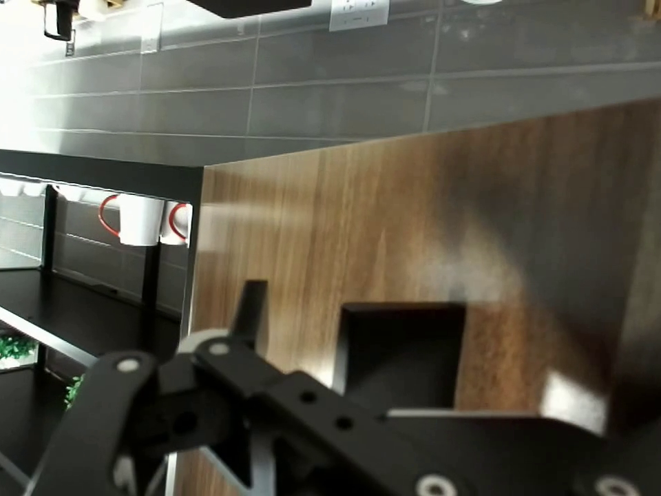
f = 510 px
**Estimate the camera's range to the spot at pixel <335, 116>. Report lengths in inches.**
36.5 in

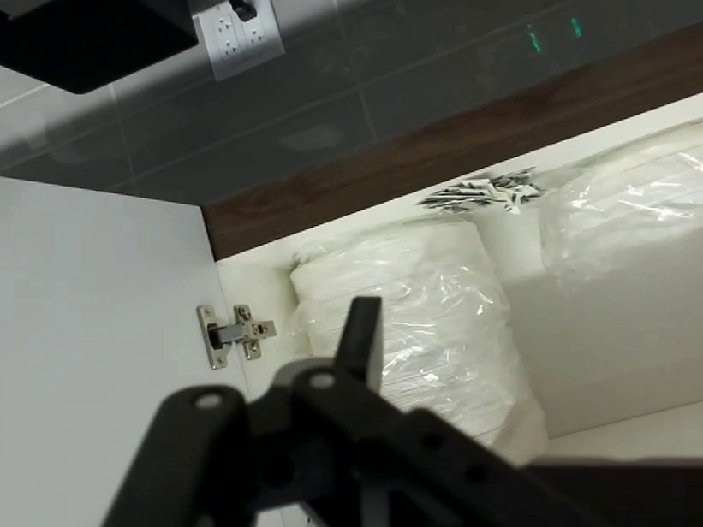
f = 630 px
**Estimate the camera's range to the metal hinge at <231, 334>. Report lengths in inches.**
23.2 in

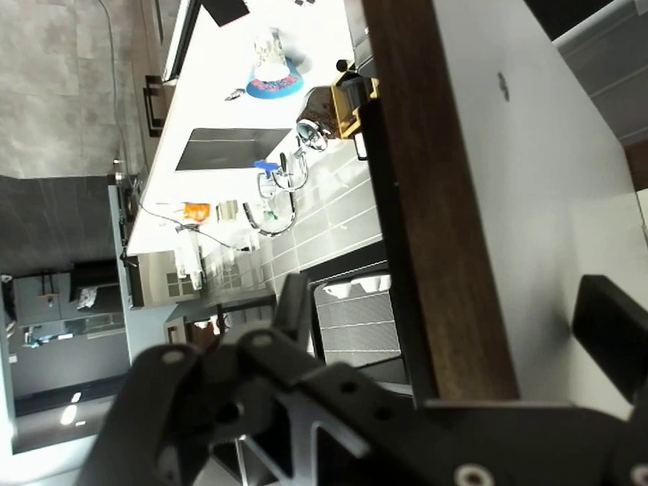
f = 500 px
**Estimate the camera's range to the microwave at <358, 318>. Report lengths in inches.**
75.6 in

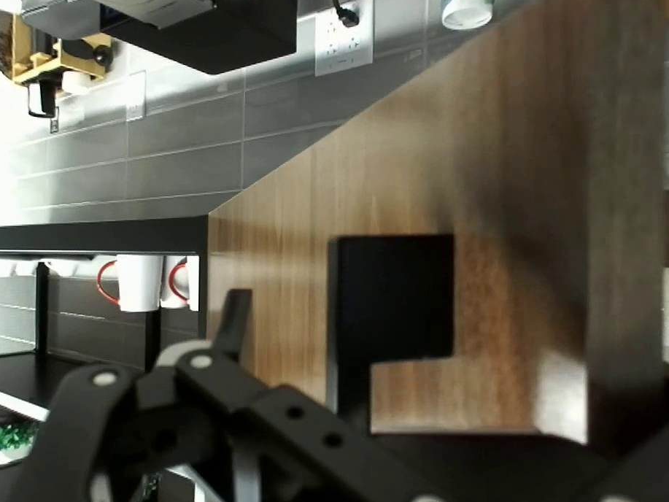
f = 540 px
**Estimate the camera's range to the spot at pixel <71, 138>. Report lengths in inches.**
57.2 in

